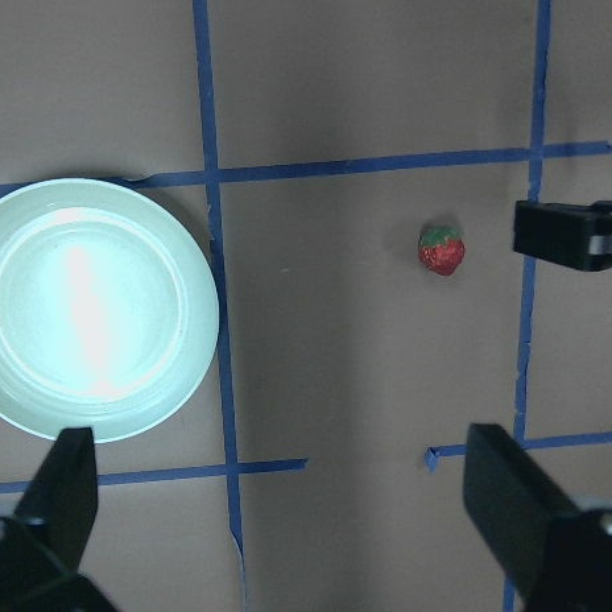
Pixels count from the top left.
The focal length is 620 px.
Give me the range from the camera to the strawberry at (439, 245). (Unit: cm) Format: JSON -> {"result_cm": 43.9}
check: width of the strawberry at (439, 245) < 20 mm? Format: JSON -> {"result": false}
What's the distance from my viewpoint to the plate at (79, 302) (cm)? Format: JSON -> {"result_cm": 45.8}
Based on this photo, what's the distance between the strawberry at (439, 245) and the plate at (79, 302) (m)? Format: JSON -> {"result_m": 0.264}
